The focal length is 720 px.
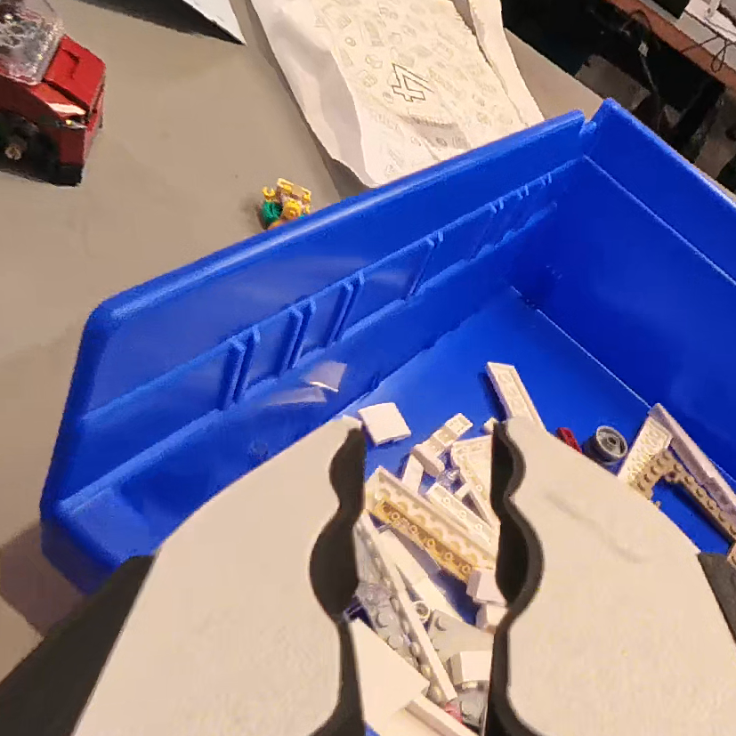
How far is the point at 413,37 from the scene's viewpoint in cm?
53.7

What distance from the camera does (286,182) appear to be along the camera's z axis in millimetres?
359

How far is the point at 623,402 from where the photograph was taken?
1.208 feet

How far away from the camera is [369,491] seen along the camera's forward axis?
257 millimetres

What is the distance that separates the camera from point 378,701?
0.199 metres

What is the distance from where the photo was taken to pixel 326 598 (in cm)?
9.4

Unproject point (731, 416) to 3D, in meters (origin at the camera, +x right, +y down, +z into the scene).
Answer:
(0.188, 0.027, 0.351)

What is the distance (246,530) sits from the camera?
0.323ft

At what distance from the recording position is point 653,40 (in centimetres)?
159.5

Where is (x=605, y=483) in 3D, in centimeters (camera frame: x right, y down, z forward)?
(3.7, 1.8, 10.4)

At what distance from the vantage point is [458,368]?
0.336 meters
